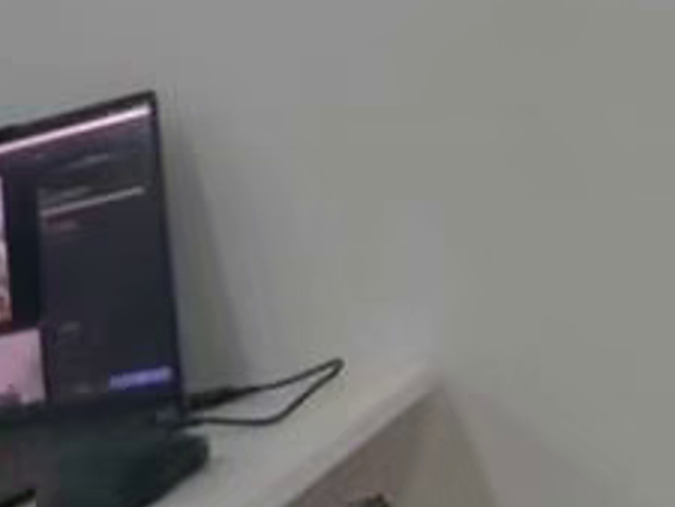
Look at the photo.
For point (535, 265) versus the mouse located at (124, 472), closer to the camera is the mouse located at (124, 472).
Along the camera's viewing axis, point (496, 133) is 28.3 inches out.
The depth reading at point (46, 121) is 33.1 inches.
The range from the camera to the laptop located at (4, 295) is 33.2 inches.
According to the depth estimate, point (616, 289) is 27.3 inches from the camera.
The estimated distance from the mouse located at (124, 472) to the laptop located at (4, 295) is 14.2 inches.
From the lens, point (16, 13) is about 34.3 inches away.
